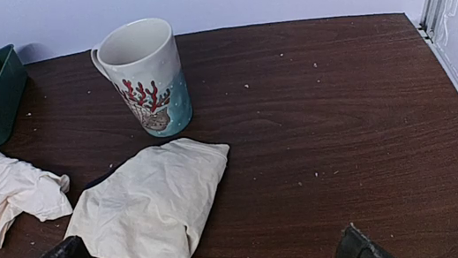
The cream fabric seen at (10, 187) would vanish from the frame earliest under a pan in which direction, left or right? Right.
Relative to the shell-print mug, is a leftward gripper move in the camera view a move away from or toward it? Toward.
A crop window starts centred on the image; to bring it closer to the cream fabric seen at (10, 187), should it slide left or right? Left.
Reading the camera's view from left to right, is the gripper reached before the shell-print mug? No.
